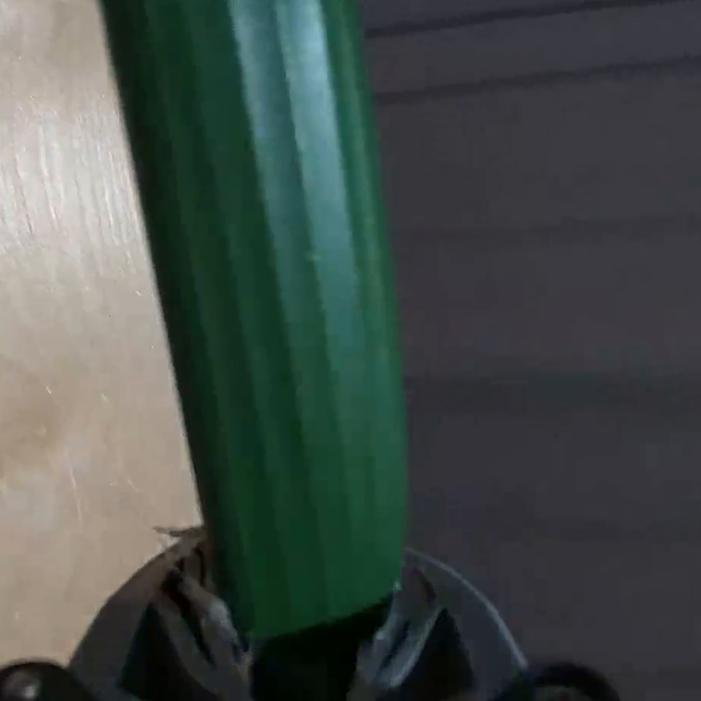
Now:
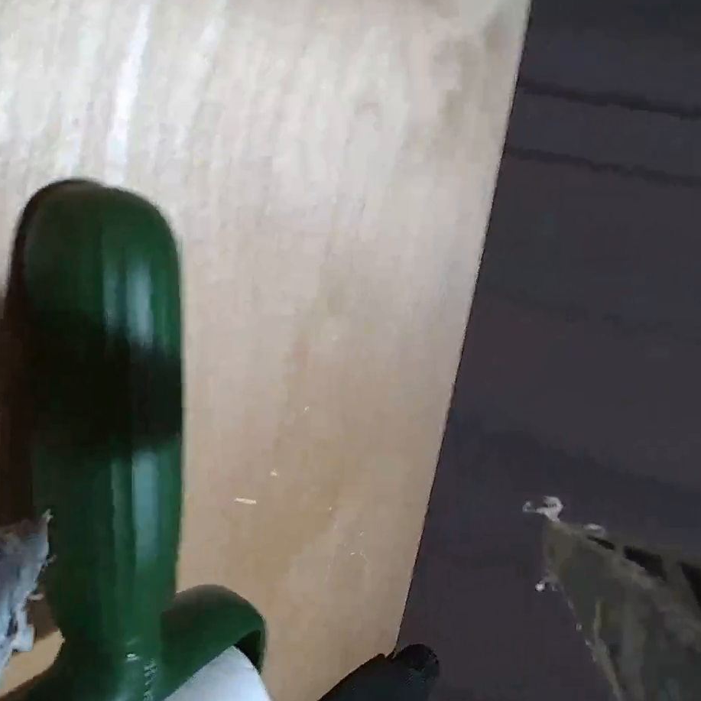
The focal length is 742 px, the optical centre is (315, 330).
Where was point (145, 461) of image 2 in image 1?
out of view
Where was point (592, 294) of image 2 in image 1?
[439, 215]
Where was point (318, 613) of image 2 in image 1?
[77, 545]
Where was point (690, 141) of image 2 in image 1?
[482, 40]
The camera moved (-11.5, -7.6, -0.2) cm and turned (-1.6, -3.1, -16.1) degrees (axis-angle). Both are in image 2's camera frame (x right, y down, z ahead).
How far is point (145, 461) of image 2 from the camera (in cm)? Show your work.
In image 1: out of view, so can't triangulate
Depth ≈ 14.1 cm
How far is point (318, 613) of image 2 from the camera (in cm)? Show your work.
In image 1: (77, 545)
Lens distortion: small
With the camera's turn undone = (77, 545) rotated by (1.6, 3.1, 16.1) degrees = (76, 453)
Shift in x = 76 - 318 = -242 px
Pixels from centre = 76 - 315 = -239 px
Depth = (focal length * move right - pixels from centre * move ahead) / shift = (742 * (-11.5) - (-239) * (-0.2)) / (-242) = (-8533 - 47.8) / (-242) = -8580.8 / (-242) = 35.5 cm
